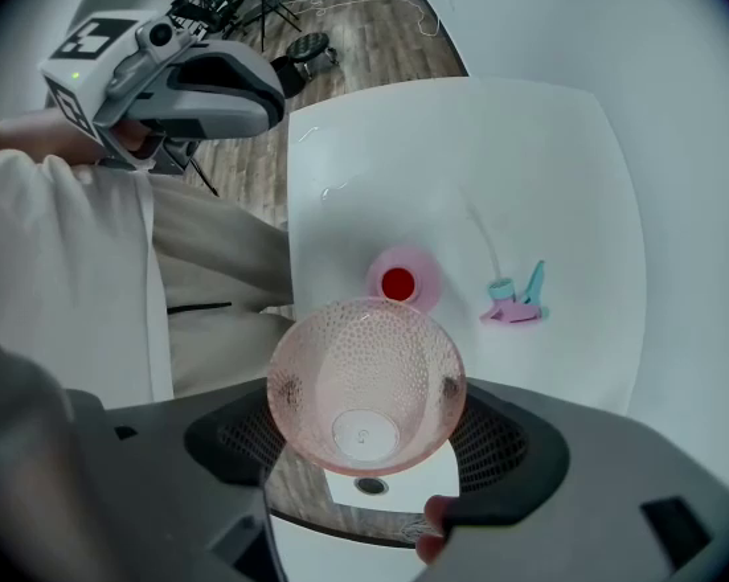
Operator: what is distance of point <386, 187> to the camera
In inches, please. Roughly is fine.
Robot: 10 inches
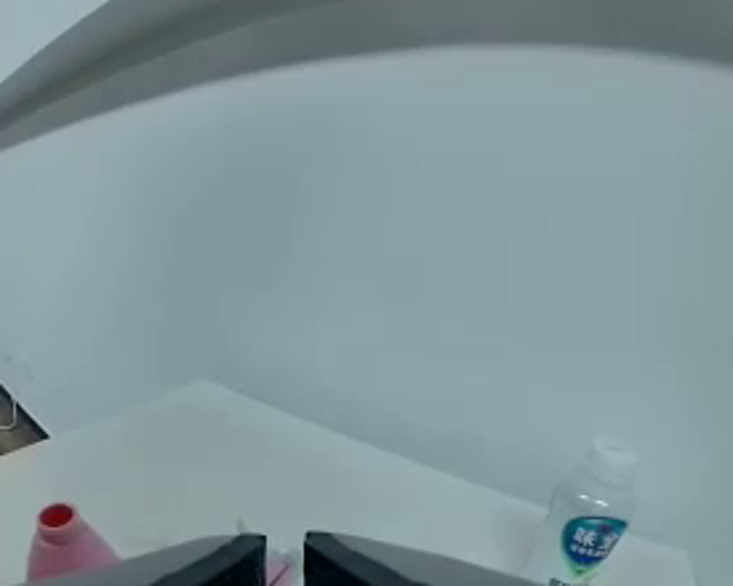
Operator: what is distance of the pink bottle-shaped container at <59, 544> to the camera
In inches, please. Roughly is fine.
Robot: 6 inches
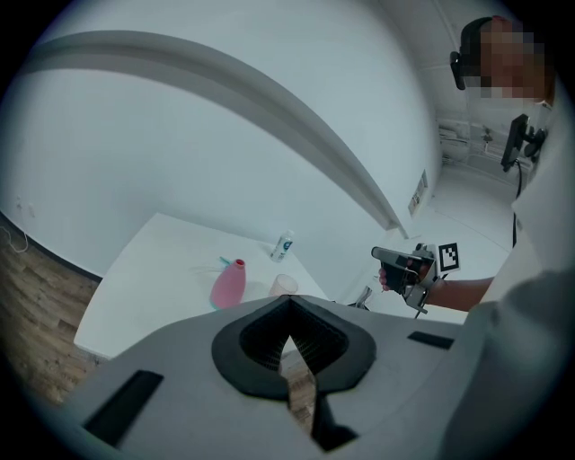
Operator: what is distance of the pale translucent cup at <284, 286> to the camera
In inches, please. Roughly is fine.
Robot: 15 inches
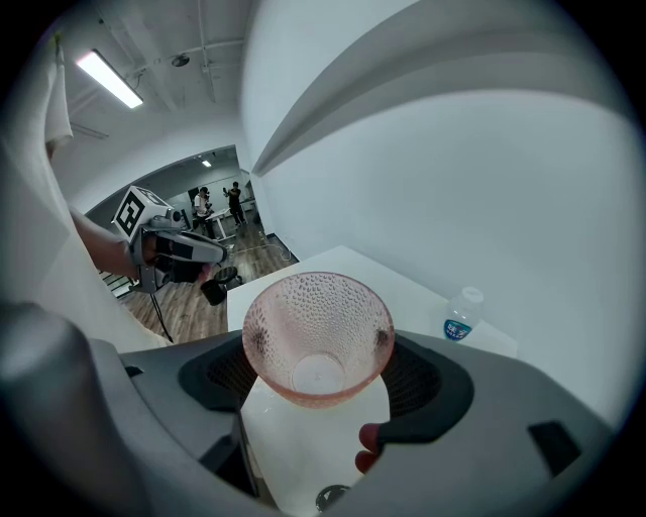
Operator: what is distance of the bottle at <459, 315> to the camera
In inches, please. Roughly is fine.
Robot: 8 inches
